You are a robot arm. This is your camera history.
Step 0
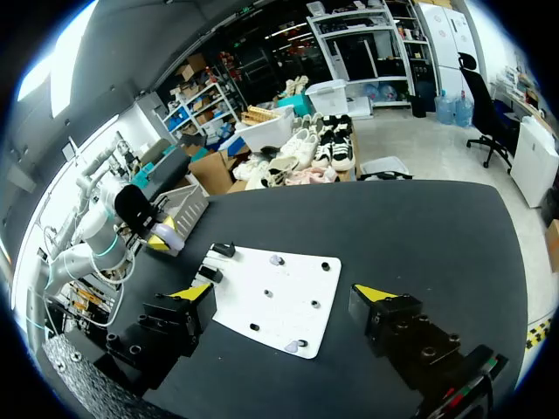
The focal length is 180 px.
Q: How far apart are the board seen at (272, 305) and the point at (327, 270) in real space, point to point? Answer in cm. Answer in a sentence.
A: Taking depth into account, the board seen at (272, 305) and the point at (327, 270) are 10.3 cm apart.
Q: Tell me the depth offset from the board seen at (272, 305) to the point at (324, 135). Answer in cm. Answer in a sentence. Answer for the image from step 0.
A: How much farther the point at (324, 135) is than the board seen at (272, 305) from the camera: 68.3 cm.
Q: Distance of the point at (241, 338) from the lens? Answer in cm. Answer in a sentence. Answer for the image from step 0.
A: Relative to the camera, the point at (241, 338) sits at a depth of 25.0 cm.
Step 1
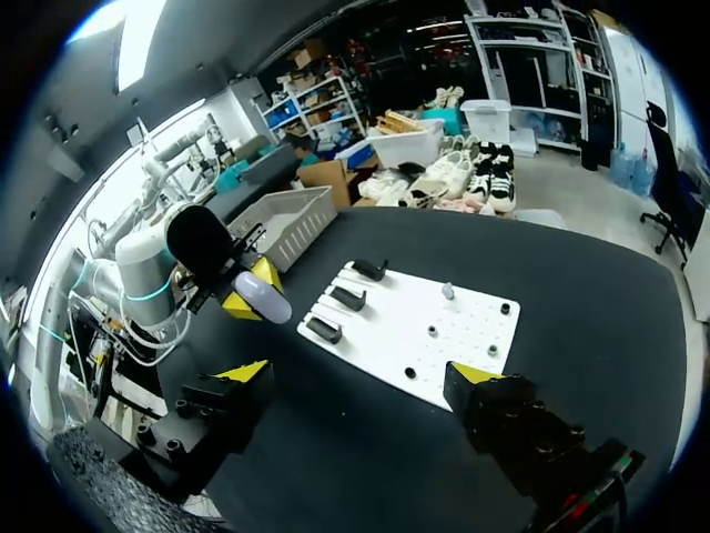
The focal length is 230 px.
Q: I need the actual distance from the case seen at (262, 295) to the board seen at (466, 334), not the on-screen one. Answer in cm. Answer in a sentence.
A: The case seen at (262, 295) and the board seen at (466, 334) sit about 23.2 cm from each other.
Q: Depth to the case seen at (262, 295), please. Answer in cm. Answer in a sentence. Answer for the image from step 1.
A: Relative to the camera, the case seen at (262, 295) sits at a depth of 17.1 cm.
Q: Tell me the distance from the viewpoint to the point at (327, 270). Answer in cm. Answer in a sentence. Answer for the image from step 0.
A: Measured from the camera, the point at (327, 270) is 26.9 cm away.
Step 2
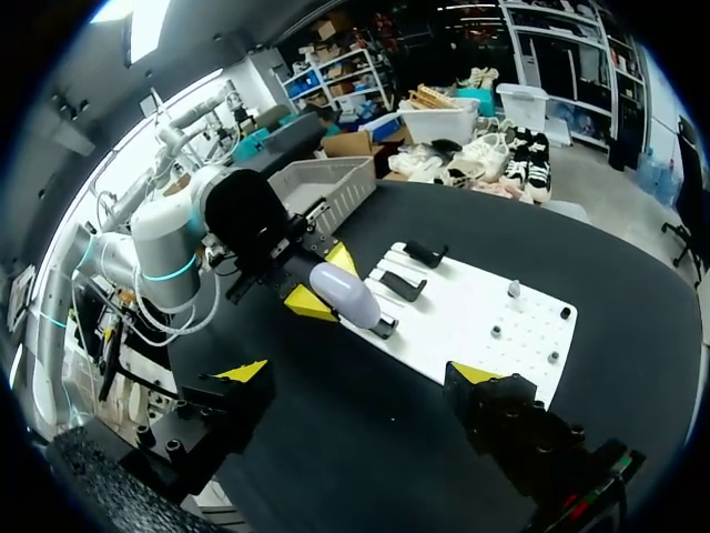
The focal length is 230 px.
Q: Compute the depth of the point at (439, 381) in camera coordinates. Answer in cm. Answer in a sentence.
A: From where the picture was taken, the point at (439, 381) is about 23.0 cm away.
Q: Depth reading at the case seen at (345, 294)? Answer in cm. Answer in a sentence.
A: Along the camera's viewing axis, the case seen at (345, 294) is 14.2 cm out.
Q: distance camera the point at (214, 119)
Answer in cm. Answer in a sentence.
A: In camera coordinates, the point at (214, 119) has a depth of 132.6 cm.
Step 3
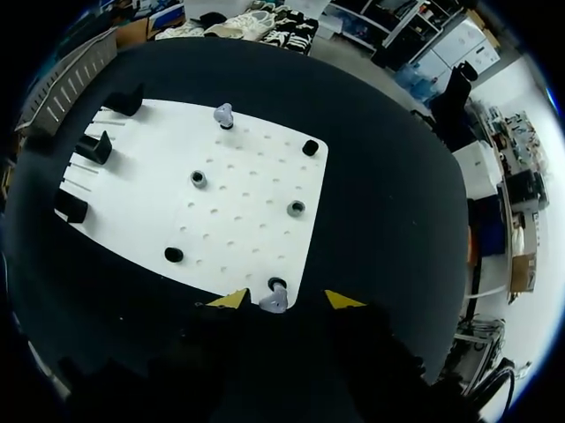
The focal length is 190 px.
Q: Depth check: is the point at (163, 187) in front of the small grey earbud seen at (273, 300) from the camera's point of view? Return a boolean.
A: False
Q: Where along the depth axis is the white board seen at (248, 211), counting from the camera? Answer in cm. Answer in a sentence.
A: The camera sees the white board seen at (248, 211) at a depth of 14.3 cm.
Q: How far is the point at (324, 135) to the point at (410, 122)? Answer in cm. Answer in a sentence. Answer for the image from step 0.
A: Measured in 3D, the distance from the point at (324, 135) to the point at (410, 122) is 188.8 cm.
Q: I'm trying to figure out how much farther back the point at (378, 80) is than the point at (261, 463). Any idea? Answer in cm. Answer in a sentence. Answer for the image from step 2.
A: Taking the point at (261, 463) as the reference, the point at (378, 80) is farther away by 221.1 cm.
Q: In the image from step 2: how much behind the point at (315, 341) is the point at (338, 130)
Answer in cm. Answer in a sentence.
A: With the point at (315, 341) set to zero depth, the point at (338, 130) sits at 242.8 cm.
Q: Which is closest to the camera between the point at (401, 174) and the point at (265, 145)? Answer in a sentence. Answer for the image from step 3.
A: Comparing how far the point at (401, 174) and the point at (265, 145) are from the camera, the nearer is the point at (265, 145).
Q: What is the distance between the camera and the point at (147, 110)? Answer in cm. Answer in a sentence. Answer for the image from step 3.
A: The point at (147, 110) is at a depth of 13.1 cm.
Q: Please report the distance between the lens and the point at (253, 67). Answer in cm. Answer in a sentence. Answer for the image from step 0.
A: The z-distance from the camera to the point at (253, 67) is 274.5 cm.
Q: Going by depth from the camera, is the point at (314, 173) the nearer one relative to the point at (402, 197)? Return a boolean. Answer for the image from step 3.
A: True
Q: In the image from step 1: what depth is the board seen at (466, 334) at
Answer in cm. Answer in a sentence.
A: The estimated depth of the board seen at (466, 334) from the camera is 26.1 cm.
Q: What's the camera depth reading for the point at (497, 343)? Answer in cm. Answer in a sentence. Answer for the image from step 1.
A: Seen from the camera, the point at (497, 343) lies at a depth of 23.7 cm.
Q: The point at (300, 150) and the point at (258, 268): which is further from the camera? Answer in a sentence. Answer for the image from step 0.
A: Seen from the camera, of the point at (300, 150) and the point at (258, 268) the further one is the point at (300, 150).
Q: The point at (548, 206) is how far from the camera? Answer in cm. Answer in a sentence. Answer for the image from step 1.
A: Measured from the camera, the point at (548, 206) is 133.8 cm away.
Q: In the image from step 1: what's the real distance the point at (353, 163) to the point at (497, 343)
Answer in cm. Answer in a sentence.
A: A string stretched from the point at (353, 163) to the point at (497, 343) would measure 219.7 cm.
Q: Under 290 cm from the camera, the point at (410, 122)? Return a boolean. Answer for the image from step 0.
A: True
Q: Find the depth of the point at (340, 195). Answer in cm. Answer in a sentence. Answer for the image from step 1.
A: The estimated depth of the point at (340, 195) from the camera is 161.4 cm.
